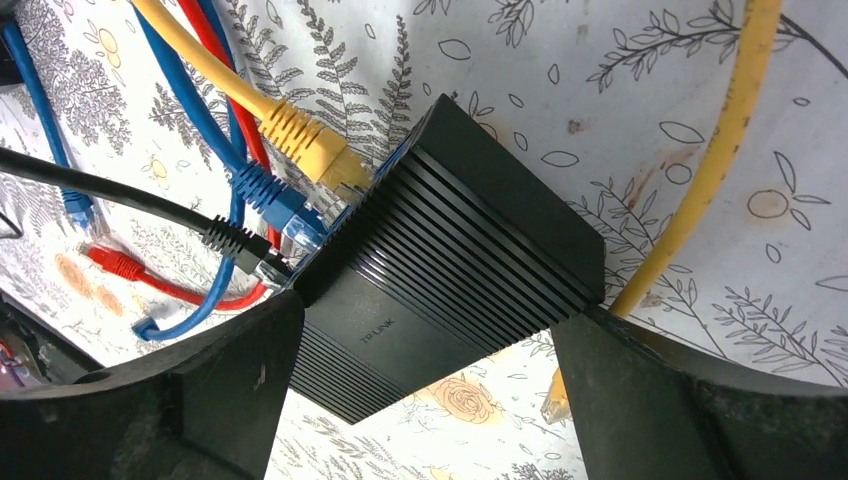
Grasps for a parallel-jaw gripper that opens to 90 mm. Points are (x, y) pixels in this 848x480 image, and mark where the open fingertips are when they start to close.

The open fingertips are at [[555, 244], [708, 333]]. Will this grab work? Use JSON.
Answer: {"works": true}

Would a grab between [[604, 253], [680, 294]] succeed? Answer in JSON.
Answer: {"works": true}

